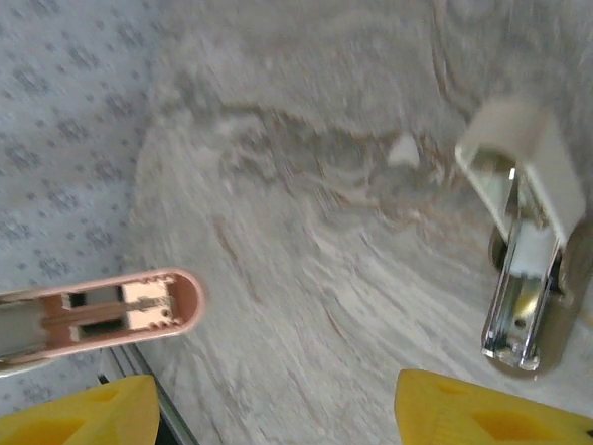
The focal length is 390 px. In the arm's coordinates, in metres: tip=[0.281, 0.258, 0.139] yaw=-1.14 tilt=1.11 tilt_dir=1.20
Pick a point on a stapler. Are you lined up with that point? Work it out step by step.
Stapler: at (510, 153)
Where the gripper would land if it went straight down: (505, 368)
Error right in the picture: about 0.040 m
Error up in the picture: about 0.059 m
Picture right, in the arm's axes = (cos(yaw), sin(yaw)) = (cos(-1.14), sin(-1.14)) = (0.418, -0.909)
Picture up, in the arm's axes = (-sin(yaw), cos(yaw)) = (0.909, 0.418)
Move = error right * picture right + error up * picture up = 0.040 * (0.418, -0.909) + 0.059 * (0.909, 0.418) = (0.070, -0.012) m
New position = tip + move = (0.281, 0.258) + (0.070, -0.012) = (0.351, 0.246) m
Length of the move = sqrt(0.070^2 + (-0.012)^2) = 0.071 m
Lined up (within 0.02 m)? 0.071 >= 0.02, so no
